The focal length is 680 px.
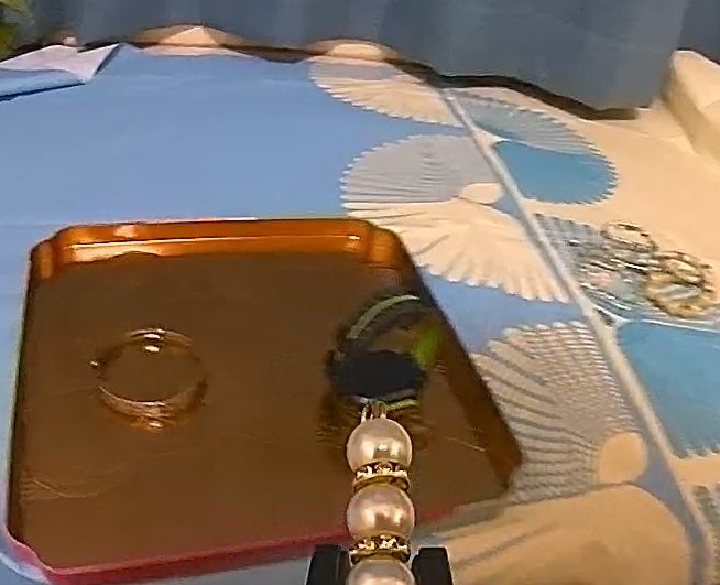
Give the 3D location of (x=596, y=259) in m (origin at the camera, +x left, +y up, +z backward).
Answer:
(-0.194, 0.031, -0.537)

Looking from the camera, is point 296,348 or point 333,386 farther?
point 296,348

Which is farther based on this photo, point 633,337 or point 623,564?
point 633,337

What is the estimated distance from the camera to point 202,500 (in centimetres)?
30.2

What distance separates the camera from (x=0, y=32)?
66.7cm

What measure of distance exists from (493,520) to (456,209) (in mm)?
306

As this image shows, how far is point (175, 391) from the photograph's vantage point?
352mm

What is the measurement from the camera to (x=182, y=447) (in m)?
0.324

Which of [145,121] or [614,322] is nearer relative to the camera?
[614,322]

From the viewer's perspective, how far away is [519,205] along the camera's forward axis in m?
0.588

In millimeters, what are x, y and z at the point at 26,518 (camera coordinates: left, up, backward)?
(156, -100, -275)

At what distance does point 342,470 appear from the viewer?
1.076 feet

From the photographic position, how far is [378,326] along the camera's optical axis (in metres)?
0.334

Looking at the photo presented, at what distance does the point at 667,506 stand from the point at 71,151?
0.537m

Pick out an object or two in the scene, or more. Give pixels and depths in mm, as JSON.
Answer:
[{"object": "pearl clip", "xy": [380, 515], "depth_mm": 115}]

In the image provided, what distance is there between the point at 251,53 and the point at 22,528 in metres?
0.675

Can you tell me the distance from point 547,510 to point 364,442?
8.89 inches

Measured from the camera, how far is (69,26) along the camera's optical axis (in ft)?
2.351
